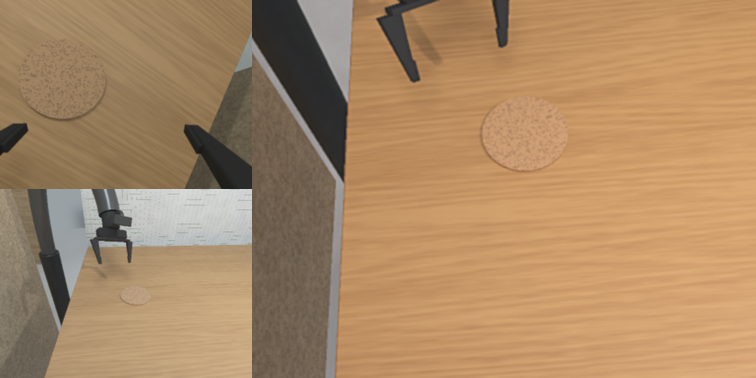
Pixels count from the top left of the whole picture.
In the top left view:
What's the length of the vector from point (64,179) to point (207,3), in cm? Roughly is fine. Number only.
33
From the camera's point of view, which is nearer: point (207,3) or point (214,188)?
point (207,3)
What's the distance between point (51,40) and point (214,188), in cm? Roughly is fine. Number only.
62
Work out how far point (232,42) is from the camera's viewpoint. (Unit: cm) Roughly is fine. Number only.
28
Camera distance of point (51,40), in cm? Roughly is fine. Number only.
20
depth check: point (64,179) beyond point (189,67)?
No.
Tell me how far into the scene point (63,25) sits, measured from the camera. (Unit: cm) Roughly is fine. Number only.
21
